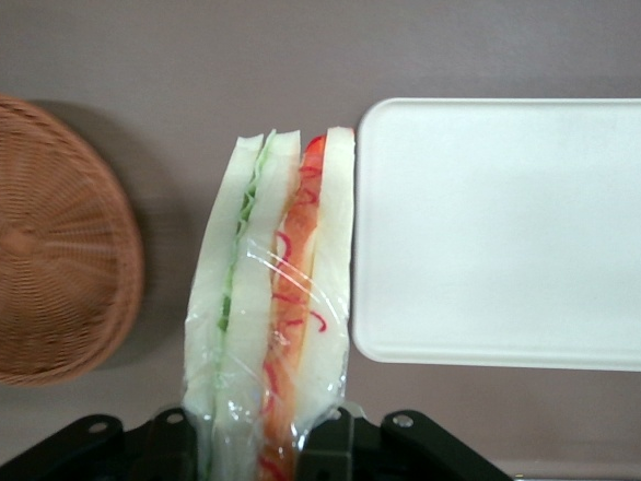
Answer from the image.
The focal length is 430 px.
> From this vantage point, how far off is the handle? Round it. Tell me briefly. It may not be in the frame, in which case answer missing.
missing
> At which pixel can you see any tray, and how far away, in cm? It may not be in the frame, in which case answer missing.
(513,231), 42 cm
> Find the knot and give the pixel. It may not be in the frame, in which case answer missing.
missing
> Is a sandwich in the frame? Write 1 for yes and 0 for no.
1
